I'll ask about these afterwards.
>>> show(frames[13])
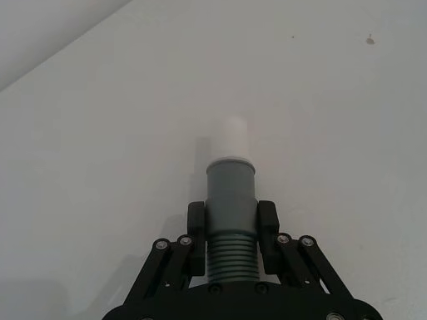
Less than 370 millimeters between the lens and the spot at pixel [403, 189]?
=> Yes
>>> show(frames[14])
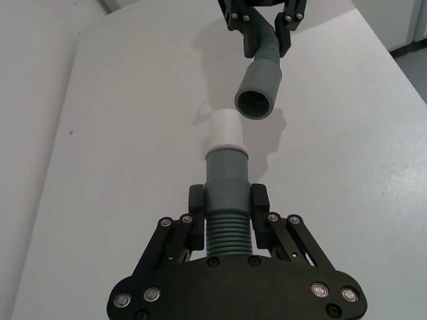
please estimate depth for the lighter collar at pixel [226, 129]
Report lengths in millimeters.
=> 168 millimeters
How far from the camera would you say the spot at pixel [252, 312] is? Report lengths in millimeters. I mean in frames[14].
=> 89 millimeters
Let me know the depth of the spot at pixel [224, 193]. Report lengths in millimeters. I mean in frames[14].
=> 150 millimeters
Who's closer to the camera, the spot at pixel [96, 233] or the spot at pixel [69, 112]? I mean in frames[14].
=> The spot at pixel [96, 233]
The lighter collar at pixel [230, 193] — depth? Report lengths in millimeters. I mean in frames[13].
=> 152 millimeters
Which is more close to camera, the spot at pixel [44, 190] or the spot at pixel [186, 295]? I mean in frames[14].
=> The spot at pixel [186, 295]
